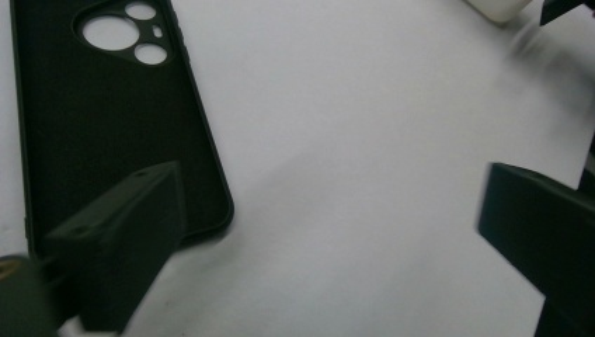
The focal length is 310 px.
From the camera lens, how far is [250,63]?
0.654 feet

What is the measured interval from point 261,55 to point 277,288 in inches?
5.83

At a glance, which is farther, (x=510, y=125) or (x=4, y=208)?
(x=510, y=125)

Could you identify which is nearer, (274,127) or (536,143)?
(274,127)

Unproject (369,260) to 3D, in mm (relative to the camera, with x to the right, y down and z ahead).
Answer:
(38, 49, 162)

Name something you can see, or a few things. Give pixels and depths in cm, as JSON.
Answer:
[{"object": "phone case", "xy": [105, 118], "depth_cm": 15.2}]

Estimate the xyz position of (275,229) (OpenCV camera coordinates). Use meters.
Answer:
(-0.011, 0.031, 0.154)

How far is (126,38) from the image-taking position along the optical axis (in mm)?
179

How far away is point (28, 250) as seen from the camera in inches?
4.70

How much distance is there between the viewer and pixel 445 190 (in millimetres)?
201

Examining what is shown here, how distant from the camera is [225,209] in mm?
149

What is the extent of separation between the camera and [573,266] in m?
0.065

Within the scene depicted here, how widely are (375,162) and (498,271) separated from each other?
0.100 meters

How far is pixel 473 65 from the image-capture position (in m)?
0.281

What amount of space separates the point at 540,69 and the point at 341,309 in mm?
335

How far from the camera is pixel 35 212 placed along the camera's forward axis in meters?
0.125

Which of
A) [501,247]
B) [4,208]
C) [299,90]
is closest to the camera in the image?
[501,247]

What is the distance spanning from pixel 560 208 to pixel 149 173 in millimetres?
100
